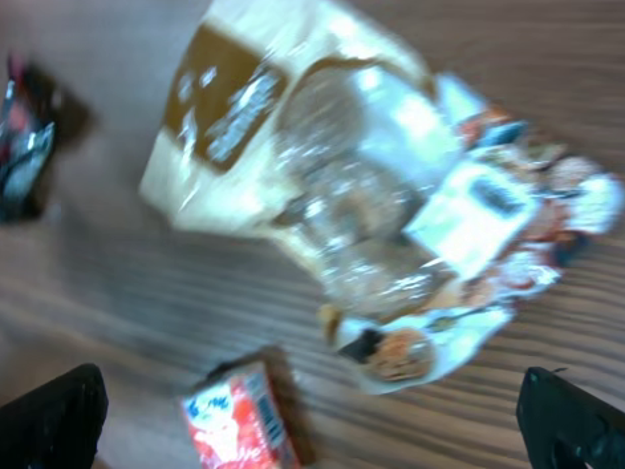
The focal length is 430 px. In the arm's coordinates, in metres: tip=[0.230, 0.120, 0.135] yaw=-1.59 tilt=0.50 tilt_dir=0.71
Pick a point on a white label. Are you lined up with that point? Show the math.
White label: pixel (479, 209)
Where the gripper would land: (397, 287)
Error right in the image: about 0.036 m
Error up in the image: about 0.037 m
Image right, in the arm's axes = (cos(yaw), sin(yaw)) = (cos(-1.59), sin(-1.59)) = (-0.019, -1.000)
Image up, in the arm's axes = (-sin(yaw), cos(yaw)) = (1.000, -0.019)
Move = error right * image right + error up * image up = 0.036 * (-0.019, -1.000) + 0.037 * (1.000, -0.019) = (0.036, -0.037) m
Target = tip + move = (0.230, 0.120) + (0.036, -0.037) = (0.266, 0.083) m
Distance to move = sqrt(0.036^2 + (-0.037)^2) = 0.052 m
Lined up (within 0.02 m)? 0.052 >= 0.02, so no
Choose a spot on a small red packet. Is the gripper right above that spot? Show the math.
Small red packet: pixel (240, 437)
Where the gripper would land: (397, 287)
Error right in the image: about -0.087 m
Error up in the image: about -0.095 m
Image right, in the arm's axes = (cos(yaw), sin(yaw)) = (cos(-1.59), sin(-1.59)) = (-0.019, -1.000)
Image up, in the arm's axes = (-sin(yaw), cos(yaw)) = (1.000, -0.019)
Move = error right * image right + error up * image up = -0.087 * (-0.019, -1.000) + (-0.095) * (1.000, -0.019) = (-0.093, 0.089) m
Target = tip + move = (0.230, 0.120) + (-0.093, 0.089) = (0.137, 0.209) m
Distance to move = sqrt((-0.093)^2 + 0.089^2) = 0.129 m
Lined up (within 0.02 m)? 0.129 >= 0.02, so no
